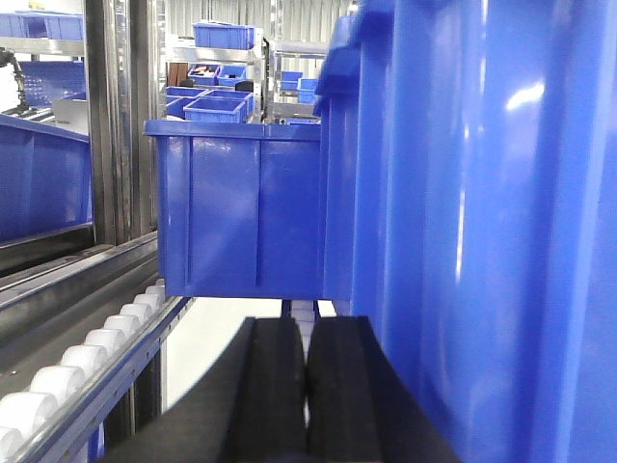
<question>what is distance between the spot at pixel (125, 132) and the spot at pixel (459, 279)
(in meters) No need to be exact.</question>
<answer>0.80</answer>
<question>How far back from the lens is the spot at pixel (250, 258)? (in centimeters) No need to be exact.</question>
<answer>51</answer>
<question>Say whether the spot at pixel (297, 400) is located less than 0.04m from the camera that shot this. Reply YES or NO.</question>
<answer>NO.</answer>
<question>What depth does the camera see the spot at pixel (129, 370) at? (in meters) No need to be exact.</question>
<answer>0.44</answer>
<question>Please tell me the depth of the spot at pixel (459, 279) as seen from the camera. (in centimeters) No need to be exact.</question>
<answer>14</answer>
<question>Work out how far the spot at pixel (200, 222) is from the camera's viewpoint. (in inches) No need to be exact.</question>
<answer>20</answer>
